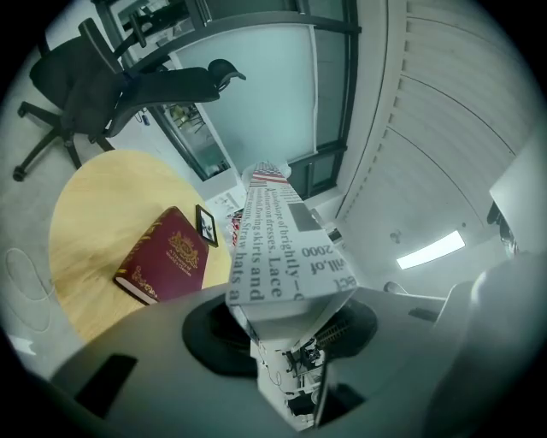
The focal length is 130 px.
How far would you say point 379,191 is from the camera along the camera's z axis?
1867mm

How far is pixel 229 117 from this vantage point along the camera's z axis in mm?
1052

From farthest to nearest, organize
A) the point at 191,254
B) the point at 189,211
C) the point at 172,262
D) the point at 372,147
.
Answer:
the point at 372,147, the point at 189,211, the point at 191,254, the point at 172,262

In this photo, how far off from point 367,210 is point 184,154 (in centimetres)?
316.7

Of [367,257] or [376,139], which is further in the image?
[367,257]

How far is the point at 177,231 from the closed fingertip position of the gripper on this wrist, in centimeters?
26.9

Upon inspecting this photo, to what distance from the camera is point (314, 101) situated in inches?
45.69

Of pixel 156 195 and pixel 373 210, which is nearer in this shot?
pixel 156 195

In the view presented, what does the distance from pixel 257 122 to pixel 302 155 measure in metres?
0.84

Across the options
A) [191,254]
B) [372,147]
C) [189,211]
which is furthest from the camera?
[372,147]

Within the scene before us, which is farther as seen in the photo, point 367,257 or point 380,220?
point 367,257

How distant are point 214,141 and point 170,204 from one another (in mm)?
1239

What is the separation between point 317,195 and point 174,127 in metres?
2.50

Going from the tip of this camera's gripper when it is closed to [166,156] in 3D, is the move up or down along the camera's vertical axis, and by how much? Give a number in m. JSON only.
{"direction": "up", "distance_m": 0.540}

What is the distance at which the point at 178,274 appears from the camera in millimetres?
201

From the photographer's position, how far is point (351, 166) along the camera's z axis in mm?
1937

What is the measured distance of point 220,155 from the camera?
1.39 meters

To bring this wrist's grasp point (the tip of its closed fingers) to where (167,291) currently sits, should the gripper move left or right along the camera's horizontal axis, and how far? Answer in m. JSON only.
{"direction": "left", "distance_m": 0.185}

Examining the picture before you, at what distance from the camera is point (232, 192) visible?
1044 millimetres

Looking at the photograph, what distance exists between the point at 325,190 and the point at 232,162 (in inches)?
75.70

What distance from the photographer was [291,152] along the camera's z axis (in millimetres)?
1676

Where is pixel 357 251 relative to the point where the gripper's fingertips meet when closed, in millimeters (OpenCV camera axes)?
(2260, 883, 3054)

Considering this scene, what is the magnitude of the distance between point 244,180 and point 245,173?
73mm

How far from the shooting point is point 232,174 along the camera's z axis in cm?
109.2

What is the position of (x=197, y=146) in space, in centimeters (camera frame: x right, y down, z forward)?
(-86.0, -77.7, 120.5)

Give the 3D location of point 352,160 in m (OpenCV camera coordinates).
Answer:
(1.268, -0.930, 1.848)

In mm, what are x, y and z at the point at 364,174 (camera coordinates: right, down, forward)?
(1624, -767, 2032)
